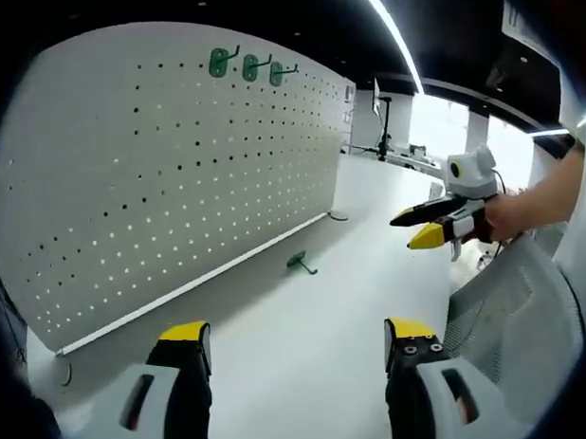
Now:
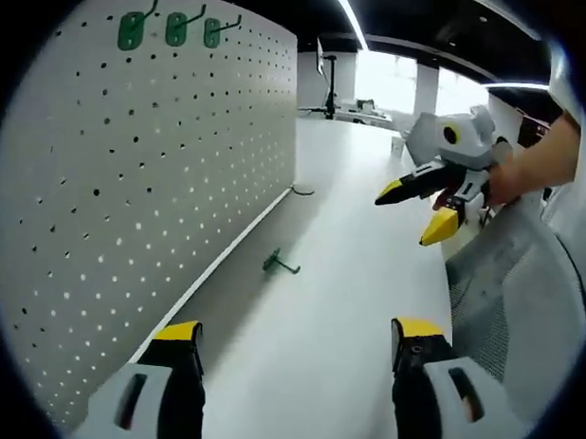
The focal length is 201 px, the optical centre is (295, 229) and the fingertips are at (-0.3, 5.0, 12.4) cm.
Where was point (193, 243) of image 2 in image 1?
[225, 235]
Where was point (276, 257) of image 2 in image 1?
[300, 258]
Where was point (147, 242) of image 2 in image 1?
[186, 222]
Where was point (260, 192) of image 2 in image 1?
[292, 211]
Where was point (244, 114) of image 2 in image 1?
[293, 141]
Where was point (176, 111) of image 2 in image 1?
[242, 130]
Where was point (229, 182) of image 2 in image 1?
[265, 196]
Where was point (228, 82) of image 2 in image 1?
[285, 115]
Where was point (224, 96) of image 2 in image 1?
[280, 124]
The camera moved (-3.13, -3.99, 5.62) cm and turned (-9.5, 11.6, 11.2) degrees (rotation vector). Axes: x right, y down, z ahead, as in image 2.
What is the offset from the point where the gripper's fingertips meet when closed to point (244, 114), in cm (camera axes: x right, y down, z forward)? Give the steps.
In image 1: (293, 141)
Lens distortion: too large to triangulate
Depth ≈ 24.3 cm
Right of the camera ≈ -7.3 cm
Down from the camera ≈ -16.3 cm
Offset = (right, down, depth) − fingertips = (-7.3, -16.3, 24.3) − (-0.3, 5.0, 12.4) = (-7.0, -21.3, 11.9) cm
Between the fingers? no
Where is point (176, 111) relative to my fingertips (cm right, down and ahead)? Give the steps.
In image 1: (242, 130)
Lens distortion: too large to triangulate
Depth ≈ 14.8 cm
Right of the camera ≈ -11.8 cm
Down from the camera ≈ -11.8 cm
Offset = (right, down, depth) − fingertips = (-11.8, -11.8, 14.8) − (-0.3, 5.0, 12.4) = (-11.5, -16.8, 2.4) cm
Between the fingers? no
